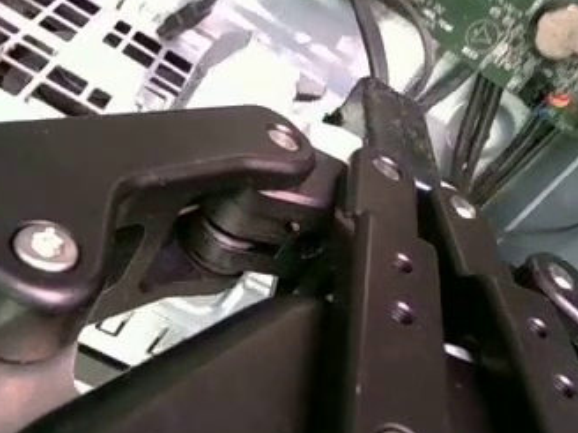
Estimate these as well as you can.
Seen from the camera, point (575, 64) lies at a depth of two hundred fifty-six millimetres.
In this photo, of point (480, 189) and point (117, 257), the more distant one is point (480, 189).
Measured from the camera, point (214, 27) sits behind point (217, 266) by one hundred fifty-six millimetres.
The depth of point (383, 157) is one hundred twenty-nine millimetres.
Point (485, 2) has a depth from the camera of two hundred forty-five millimetres.
